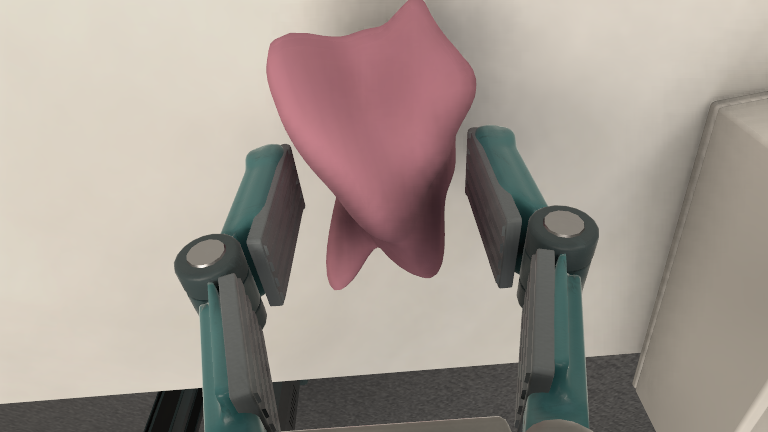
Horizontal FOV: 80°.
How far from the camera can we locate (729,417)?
247 millimetres

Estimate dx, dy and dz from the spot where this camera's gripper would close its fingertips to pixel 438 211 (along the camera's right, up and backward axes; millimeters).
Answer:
(18, -6, -12)

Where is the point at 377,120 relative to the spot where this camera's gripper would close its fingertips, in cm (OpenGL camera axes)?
(-0.1, 1.8, 1.7)

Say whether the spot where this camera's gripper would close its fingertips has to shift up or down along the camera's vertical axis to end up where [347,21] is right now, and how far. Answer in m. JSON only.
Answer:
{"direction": "up", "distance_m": 0.072}

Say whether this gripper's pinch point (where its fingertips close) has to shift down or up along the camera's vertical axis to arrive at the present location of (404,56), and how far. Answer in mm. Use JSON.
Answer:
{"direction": "up", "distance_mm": 36}

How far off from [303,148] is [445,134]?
0.037 m

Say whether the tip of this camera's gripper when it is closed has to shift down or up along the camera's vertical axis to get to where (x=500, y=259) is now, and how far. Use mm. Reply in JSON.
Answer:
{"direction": "down", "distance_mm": 18}

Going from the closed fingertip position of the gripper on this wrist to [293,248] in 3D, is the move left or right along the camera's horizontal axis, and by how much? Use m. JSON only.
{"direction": "left", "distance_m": 0.026}

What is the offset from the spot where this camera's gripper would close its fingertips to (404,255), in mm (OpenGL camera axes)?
(7, -20, -3)

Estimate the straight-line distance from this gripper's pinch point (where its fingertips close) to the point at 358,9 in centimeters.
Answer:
9.0

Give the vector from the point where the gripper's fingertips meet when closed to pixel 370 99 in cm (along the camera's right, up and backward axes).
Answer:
(-0.3, 2.4, 1.3)

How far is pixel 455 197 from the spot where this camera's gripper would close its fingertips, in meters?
0.118

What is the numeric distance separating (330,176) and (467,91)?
0.042 m

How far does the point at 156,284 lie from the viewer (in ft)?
0.927

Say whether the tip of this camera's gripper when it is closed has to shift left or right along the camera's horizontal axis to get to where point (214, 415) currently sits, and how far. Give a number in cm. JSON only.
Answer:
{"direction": "left", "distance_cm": 3.0}

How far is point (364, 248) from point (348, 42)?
65mm

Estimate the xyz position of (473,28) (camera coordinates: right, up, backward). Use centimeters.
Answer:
(3.7, 7.8, -19.0)

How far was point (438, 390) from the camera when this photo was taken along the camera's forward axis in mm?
1767

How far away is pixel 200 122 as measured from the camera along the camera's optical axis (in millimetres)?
213

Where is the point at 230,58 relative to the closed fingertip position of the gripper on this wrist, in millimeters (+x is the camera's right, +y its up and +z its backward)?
(-65, 60, -58)
